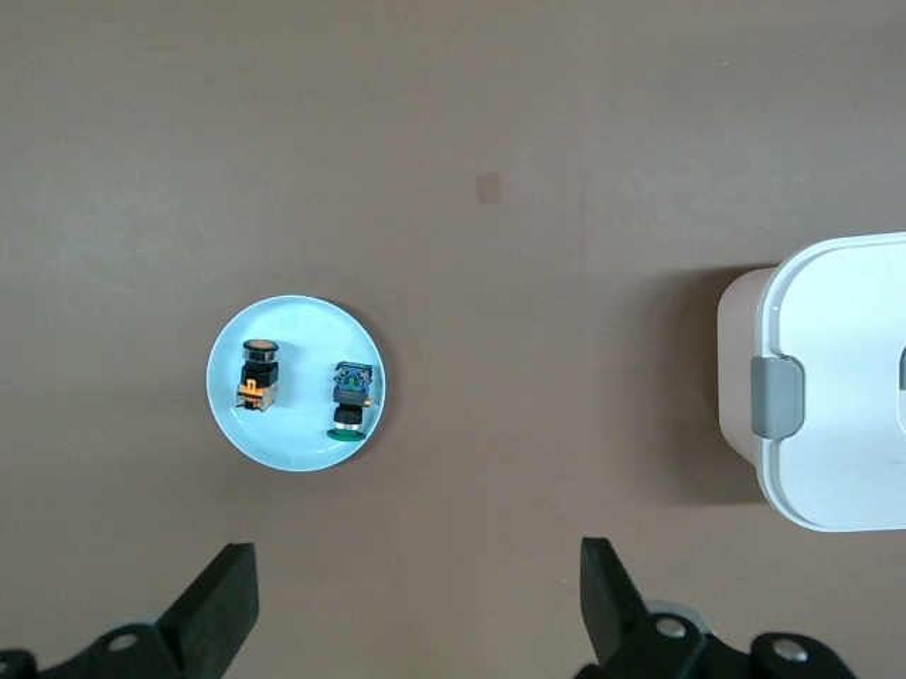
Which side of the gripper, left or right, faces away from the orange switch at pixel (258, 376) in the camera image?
right
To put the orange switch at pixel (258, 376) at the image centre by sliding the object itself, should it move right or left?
right
